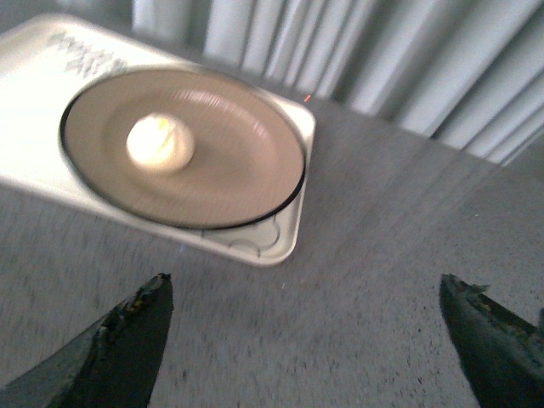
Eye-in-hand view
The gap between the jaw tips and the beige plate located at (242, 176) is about 9.8 in.
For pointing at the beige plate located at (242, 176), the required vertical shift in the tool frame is down.
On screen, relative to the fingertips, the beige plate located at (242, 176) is higher.
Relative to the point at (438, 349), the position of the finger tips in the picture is higher.
